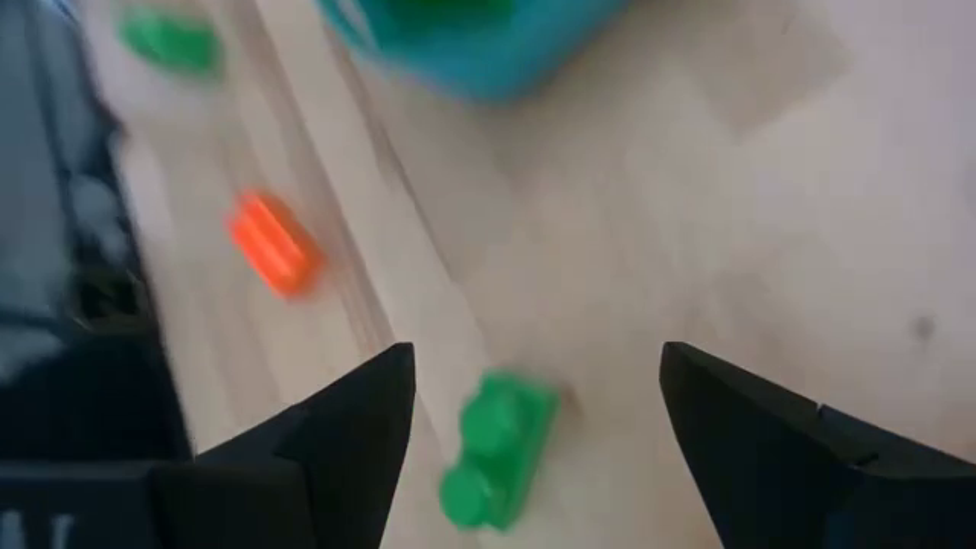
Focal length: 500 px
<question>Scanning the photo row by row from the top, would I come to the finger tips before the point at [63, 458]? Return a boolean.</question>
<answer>true</answer>
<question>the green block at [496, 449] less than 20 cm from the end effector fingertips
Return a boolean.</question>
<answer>true</answer>
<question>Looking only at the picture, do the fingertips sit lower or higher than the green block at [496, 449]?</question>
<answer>higher</answer>
